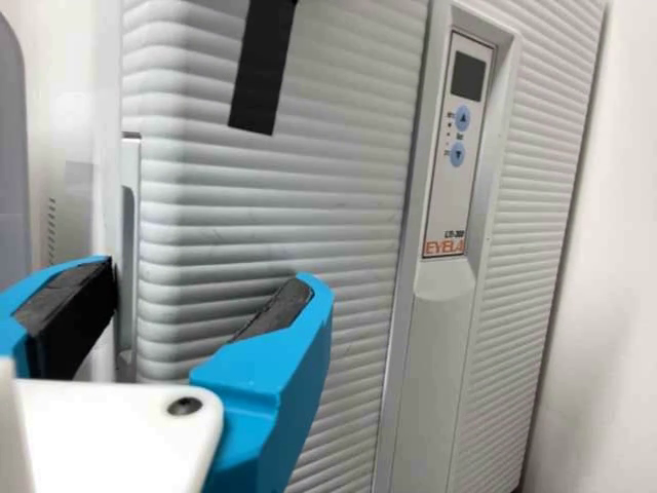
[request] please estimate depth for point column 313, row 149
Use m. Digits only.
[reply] 0.176
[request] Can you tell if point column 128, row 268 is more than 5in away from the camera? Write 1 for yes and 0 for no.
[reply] 1
